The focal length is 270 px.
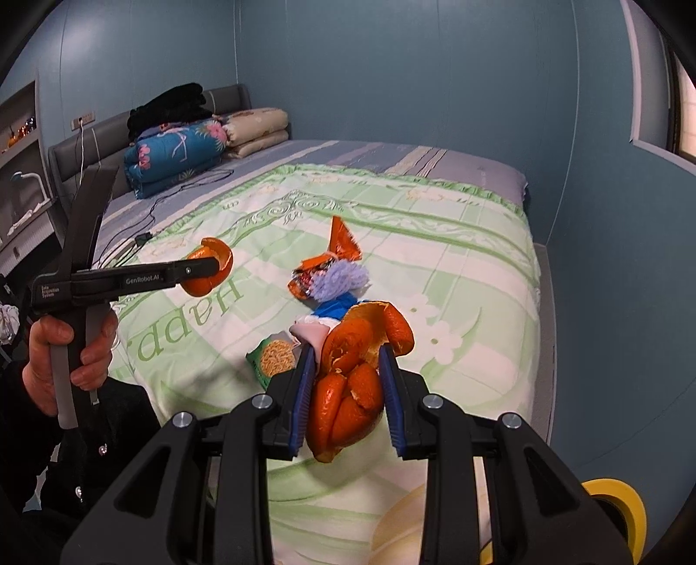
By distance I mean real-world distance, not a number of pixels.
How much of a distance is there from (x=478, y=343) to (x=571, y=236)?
1.182 m

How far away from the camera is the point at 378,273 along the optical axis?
0.446m

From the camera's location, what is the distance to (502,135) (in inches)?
47.11

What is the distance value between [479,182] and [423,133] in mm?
772

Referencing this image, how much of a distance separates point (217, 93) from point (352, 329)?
97.62 inches

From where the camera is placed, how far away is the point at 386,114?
149.0 cm

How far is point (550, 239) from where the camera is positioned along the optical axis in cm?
132.6

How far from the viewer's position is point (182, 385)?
277 mm

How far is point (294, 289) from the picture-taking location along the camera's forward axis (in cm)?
41.8

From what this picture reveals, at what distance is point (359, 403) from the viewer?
0.313ft

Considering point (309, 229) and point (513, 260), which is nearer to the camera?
point (513, 260)

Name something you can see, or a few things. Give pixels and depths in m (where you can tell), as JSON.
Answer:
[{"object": "purple foam net", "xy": [340, 279]}, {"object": "black cable", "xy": [143, 238]}, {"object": "yellow-rimmed bin", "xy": [621, 513]}, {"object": "blue wall", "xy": [609, 260]}, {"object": "blue-and-white scrap", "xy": [332, 311]}, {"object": "orange snack wrapper", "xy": [335, 251], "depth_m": 0.403}]

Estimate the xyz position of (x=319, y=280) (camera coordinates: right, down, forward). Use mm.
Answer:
(-37, -2, 340)

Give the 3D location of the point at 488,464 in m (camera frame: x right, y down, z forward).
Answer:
(0.043, 0.056, 0.059)

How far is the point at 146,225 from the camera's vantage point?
2.690 feet

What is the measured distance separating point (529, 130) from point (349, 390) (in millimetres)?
1690

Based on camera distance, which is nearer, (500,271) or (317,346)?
(317,346)

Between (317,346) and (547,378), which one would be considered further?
(547,378)
